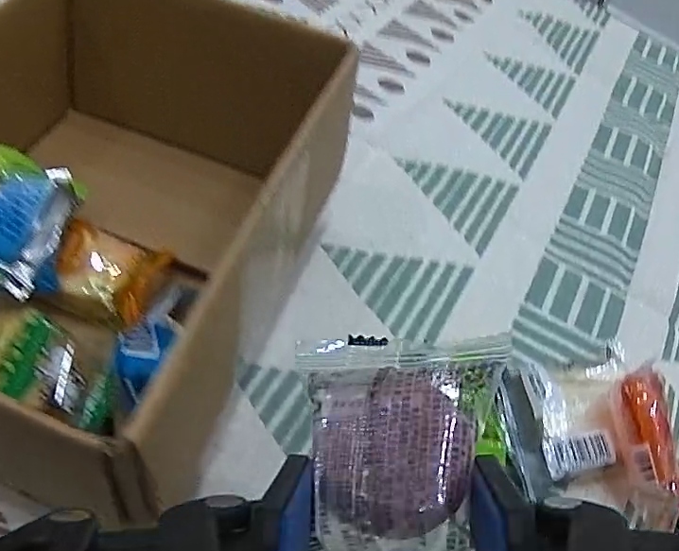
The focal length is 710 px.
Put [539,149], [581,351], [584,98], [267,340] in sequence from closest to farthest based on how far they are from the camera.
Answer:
1. [267,340]
2. [581,351]
3. [539,149]
4. [584,98]

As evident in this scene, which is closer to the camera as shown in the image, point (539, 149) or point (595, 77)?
point (539, 149)

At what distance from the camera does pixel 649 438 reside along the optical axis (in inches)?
10.37

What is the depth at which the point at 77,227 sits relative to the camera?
281 millimetres

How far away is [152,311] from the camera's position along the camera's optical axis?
0.848 ft

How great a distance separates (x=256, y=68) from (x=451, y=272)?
14.0 centimetres

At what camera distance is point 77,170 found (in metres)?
0.33

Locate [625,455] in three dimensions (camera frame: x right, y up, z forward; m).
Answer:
(0.121, -0.076, 0.274)

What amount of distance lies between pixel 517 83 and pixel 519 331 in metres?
0.23

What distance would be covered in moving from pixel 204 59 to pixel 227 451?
0.562 ft

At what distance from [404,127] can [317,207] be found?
13.6cm

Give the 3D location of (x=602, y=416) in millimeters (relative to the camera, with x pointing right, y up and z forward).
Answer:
(113, -61, 285)

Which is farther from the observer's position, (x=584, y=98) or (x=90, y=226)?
(x=584, y=98)

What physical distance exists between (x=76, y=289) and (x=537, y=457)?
0.646ft

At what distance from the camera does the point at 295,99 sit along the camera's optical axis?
30.5 cm

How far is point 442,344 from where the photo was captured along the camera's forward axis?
12.68 inches

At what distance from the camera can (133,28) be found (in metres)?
0.31

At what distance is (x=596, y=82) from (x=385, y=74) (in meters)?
0.18

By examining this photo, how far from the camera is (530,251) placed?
0.38 m

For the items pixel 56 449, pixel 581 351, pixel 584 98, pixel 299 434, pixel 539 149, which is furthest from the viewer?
pixel 584 98

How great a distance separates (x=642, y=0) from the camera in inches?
55.47

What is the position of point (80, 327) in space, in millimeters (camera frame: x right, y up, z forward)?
(-104, -20, 269)

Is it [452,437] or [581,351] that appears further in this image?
[581,351]
